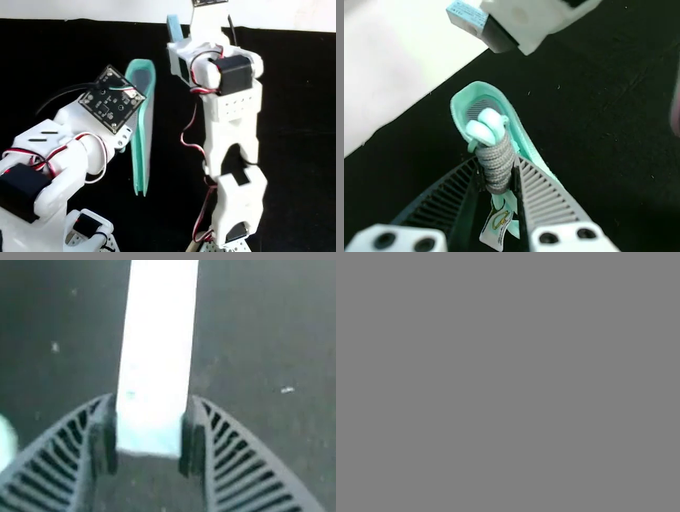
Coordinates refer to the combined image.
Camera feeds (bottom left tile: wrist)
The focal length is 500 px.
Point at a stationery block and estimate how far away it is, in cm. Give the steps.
Location: (160, 320)
Opposite edges: (124, 326), (192, 333)
Apparent span = sqrt((192 - 124)^2 + (333 - 326)^2) = 68 px
True span: about 1.9 cm
Depth = focal length * true span / apparent span = 500 * 1.9 / 68 = 14.0 cm
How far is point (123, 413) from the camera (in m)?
0.129
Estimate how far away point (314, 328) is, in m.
0.402
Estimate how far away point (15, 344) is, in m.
0.409
